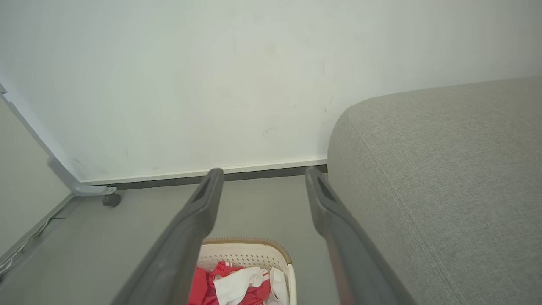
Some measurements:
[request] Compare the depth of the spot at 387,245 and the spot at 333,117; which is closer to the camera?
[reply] the spot at 387,245
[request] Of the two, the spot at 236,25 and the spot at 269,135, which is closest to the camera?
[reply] the spot at 236,25
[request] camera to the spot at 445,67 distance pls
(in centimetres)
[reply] about 54.7 centimetres
